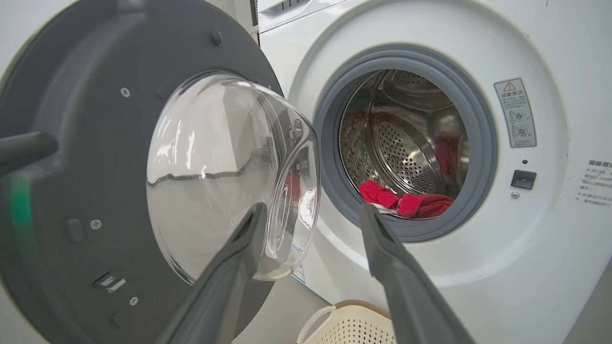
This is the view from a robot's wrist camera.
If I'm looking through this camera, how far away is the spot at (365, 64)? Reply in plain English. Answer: The spot at (365, 64) lies at roughly 37.2 cm from the camera.
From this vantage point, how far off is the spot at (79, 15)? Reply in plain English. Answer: The camera is separated from the spot at (79, 15) by 15.9 cm.
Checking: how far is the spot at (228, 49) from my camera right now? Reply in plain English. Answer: The z-distance from the camera to the spot at (228, 49) is 27.4 cm.
